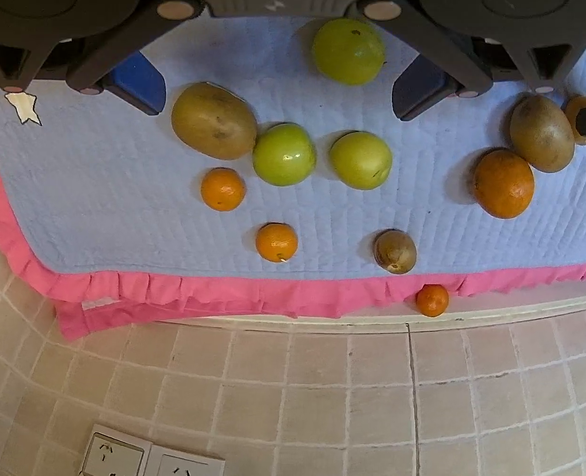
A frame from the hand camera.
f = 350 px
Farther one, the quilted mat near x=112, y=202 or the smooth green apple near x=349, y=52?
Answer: It would be the quilted mat.
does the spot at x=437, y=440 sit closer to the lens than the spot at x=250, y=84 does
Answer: No
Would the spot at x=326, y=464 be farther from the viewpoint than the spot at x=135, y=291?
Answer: No
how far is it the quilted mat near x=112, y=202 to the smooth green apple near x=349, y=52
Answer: Somewhere around 29.2 cm.
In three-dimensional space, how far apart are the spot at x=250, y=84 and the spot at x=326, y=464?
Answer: About 37.7 cm, straight-line.
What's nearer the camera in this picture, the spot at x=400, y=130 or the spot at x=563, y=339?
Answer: The spot at x=400, y=130 is the nearer one.
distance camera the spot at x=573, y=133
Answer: I'd estimate 22.2 cm.
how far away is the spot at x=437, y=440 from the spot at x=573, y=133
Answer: It's about 33.9 cm.
